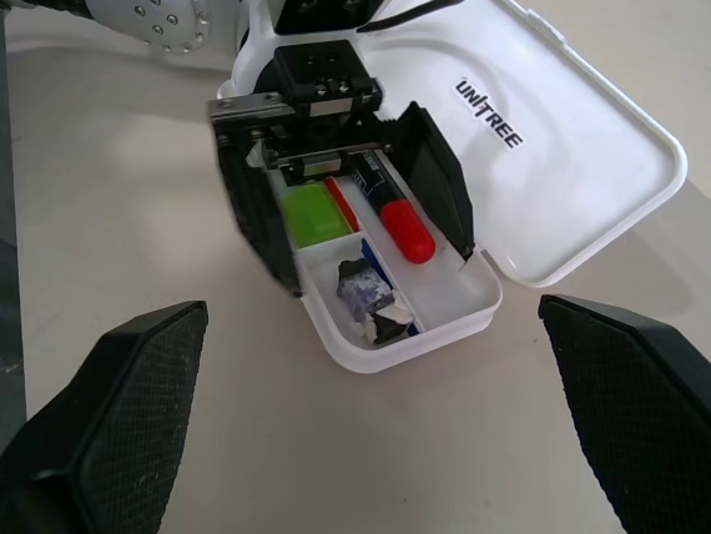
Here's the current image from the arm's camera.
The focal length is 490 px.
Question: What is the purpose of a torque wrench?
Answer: A torque wrench is used to tighten a fastener to a specified torque.

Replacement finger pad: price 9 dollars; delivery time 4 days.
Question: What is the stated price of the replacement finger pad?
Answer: 9 dollars

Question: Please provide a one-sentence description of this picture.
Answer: A black robotic gripper is positioned over an open, compartmented container holding several small items on a pale surface, with two dark gripper fingers visible in the foreground.

Question: What depth does the camera see the red marker at column 399, row 223 at? Roughly is fine.
Answer: 0.25 m

Question: Compute the depth of pixel column 569, row 331 in camera coordinates. Roughly is fine.
Answer: 0.09 m

Question: Is the gap between the camera and the open pencil case at column 443, row 303 smaller than 0.2 m? Answer yes or no.
Answer: no

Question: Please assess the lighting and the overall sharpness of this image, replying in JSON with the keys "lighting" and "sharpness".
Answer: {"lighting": "soft and moderately bright", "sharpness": "mostly clear, with some blur"}

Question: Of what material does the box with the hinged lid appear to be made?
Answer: Rigid plastic

